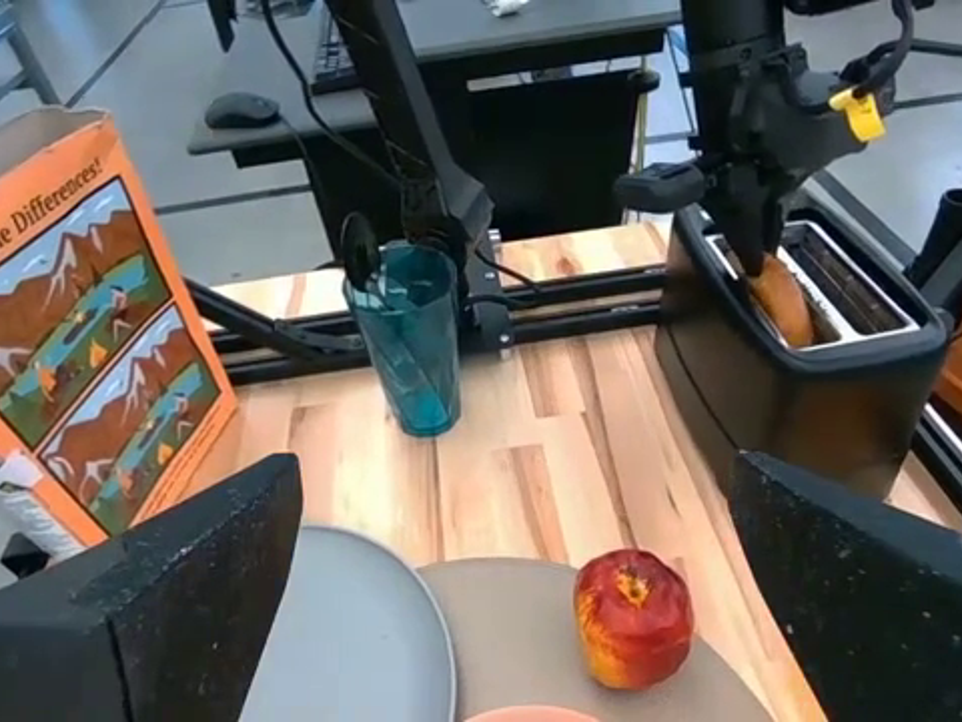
How far laterally do the gripper fingers have to travel to be aligned with the orange printed cereal box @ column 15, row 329? Report lengths in millimeters. Answer in JSON. Positive means right.

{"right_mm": -296}

Which way, and how far, should the hand shift sideways to be centered on the apple @ column 634, row 612? Report lengths in millimeters. Answer in JSON. Count right as positive.

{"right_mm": 90}

